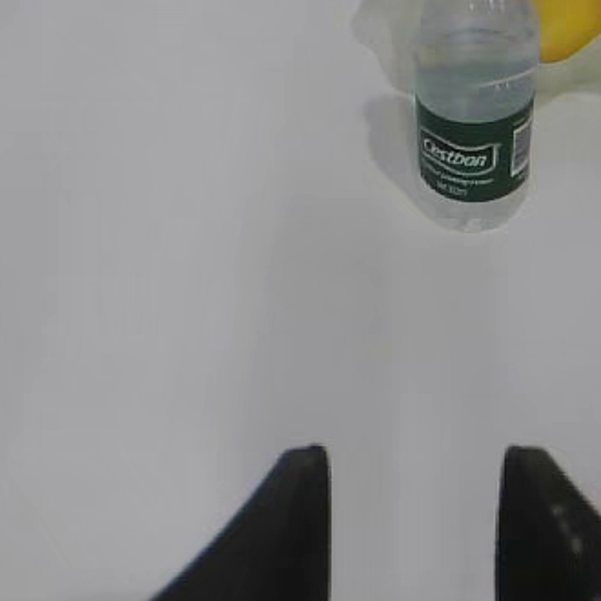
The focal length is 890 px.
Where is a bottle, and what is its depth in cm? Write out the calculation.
Pixel: (478, 46)
Endpoints: (416, 56), (538, 56)
Span in pixels = 538 - 416 = 122 px
Physical span ≈ 5.6 cm
Depth = focal length * physical span / span in pixels = 890 * 5.6 / 122 = 40.9 cm
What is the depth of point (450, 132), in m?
0.427
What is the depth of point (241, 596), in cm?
8.1
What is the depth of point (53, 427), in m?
0.408
